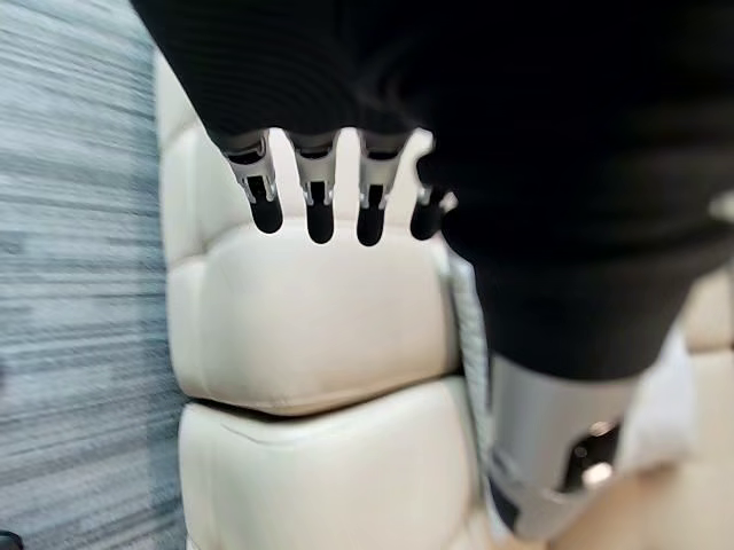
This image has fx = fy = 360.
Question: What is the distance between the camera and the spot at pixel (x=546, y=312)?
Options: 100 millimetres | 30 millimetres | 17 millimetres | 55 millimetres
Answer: 55 millimetres

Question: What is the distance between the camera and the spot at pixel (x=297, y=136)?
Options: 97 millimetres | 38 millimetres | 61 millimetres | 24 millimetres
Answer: 97 millimetres

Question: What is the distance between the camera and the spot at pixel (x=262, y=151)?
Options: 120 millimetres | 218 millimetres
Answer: 120 millimetres

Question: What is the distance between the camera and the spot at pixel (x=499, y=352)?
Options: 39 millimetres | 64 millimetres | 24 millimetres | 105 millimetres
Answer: 64 millimetres

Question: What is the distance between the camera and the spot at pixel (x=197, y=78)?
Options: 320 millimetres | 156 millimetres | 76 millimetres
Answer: 76 millimetres

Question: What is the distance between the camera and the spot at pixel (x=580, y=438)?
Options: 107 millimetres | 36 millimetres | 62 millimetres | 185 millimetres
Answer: 62 millimetres

